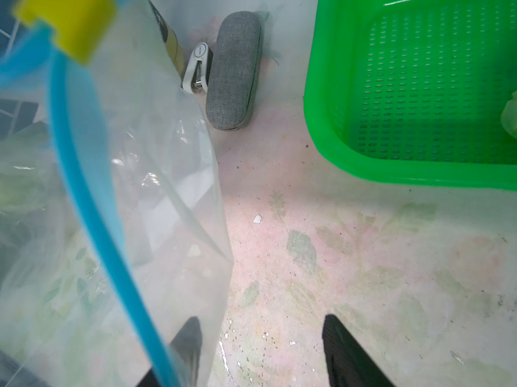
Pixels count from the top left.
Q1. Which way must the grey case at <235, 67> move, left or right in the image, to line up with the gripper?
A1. right

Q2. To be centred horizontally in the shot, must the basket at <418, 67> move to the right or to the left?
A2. left

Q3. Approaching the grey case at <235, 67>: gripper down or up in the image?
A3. up

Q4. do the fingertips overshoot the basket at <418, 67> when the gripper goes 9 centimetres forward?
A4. nope

